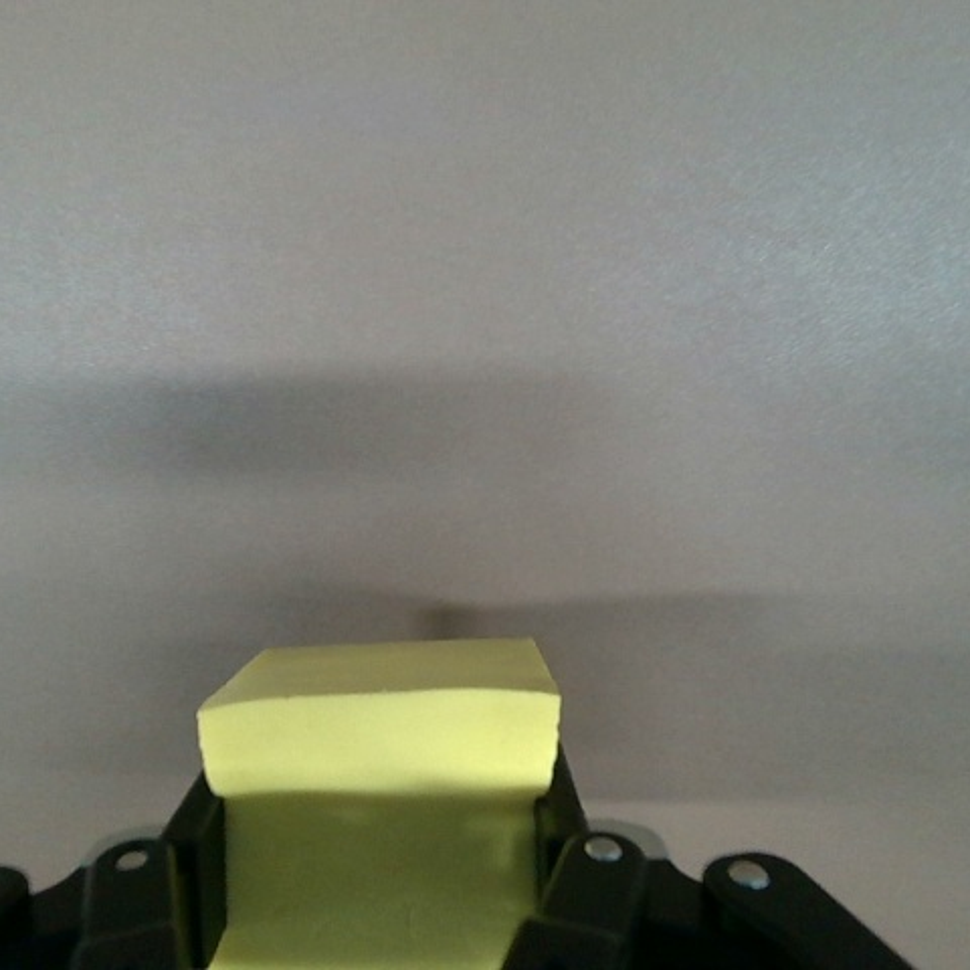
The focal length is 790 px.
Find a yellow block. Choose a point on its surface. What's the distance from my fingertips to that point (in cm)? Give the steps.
Where the fingertips would meet: at (390, 772), depth: about 16.4 cm
Yellow block: at (380, 768), depth: about 13.0 cm
Ahead = object depth - fingertip depth = 13.0 - 16.4 = -3.4 cm
Right of the fingertips: about 0.1 cm
Down from the fingertips: about -1.3 cm
Total distance = sqrt(ahead^2 + right^2 + down^2) = sqrt((-3.4)^2 + 0.1^2 + (-1.3)^2) = 3.6 cm
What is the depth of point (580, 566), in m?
0.22
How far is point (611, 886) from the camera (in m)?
0.10
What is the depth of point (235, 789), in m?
0.13
